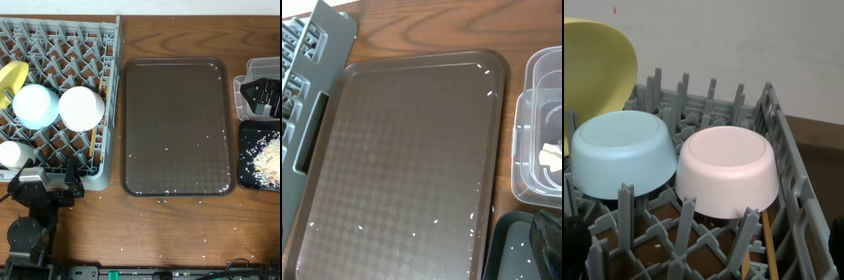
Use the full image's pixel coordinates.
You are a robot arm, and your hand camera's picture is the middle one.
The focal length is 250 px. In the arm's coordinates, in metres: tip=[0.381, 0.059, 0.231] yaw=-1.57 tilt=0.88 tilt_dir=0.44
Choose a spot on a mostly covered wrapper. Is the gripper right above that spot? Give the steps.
Mostly covered wrapper: pixel (556, 158)
Where the gripper would land: (494, 229)
Offset right in the image ≈ 0.073 m
Offset up in the image ≈ 0.071 m
Image right, in the arm's axes = (cos(yaw), sin(yaw)) = (cos(-1.57), sin(-1.57)) = (0.001, -1.000)
Image up, in the arm's axes = (-sin(yaw), cos(yaw)) = (1.000, 0.001)
Move = offset right * image right + offset up * image up = 0.073 * (0.001, -1.000) + 0.071 * (1.000, 0.001) = (0.071, -0.073) m
Goal = tip + move = (0.381, 0.059) + (0.071, -0.073) = (0.452, -0.014) m
Length of the move = sqrt(0.071^2 + (-0.073)^2) = 0.102 m
Lined up (within 0.02 m)? 0.102 >= 0.02, so no
